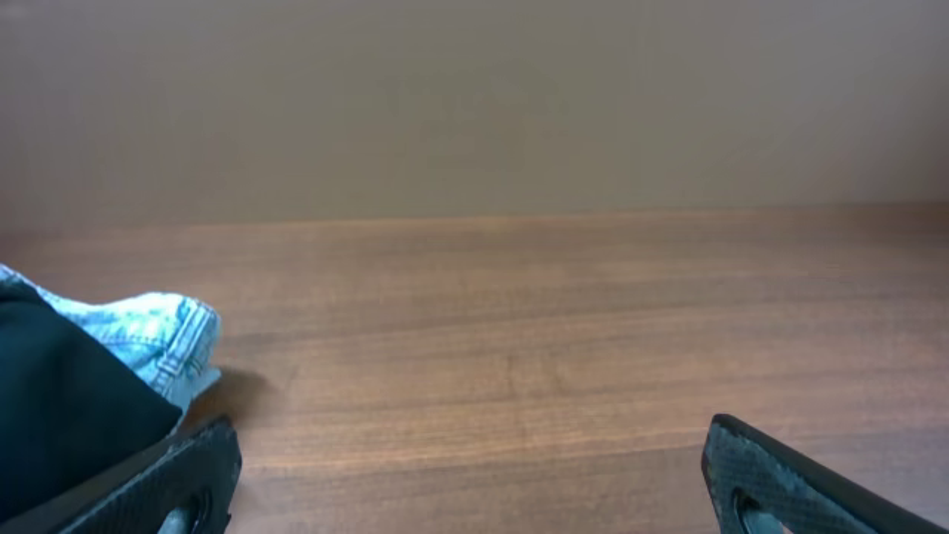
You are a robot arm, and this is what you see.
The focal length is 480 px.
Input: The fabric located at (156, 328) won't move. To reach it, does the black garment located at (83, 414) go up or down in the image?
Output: up
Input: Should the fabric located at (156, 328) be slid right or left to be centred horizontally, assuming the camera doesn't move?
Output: right
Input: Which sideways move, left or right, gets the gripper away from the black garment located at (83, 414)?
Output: right
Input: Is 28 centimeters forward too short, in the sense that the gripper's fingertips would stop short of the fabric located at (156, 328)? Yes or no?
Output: no
